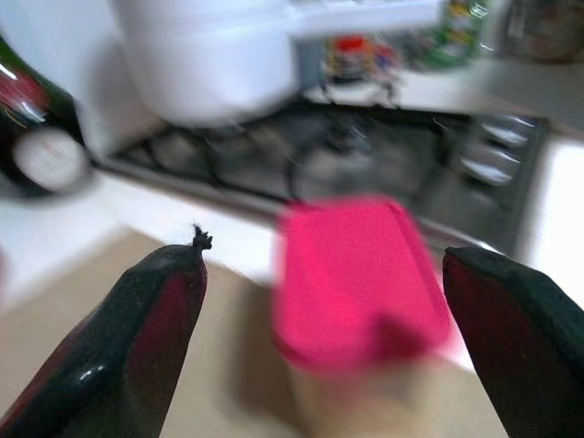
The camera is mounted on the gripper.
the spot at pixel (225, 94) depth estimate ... 37.7 centimetres
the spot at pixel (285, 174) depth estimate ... 34.9 centimetres
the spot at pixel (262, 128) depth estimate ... 45.2 centimetres
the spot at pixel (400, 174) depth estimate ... 33.6 centimetres
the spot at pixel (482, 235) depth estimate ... 24.6 centimetres
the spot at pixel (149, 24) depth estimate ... 34.7 centimetres
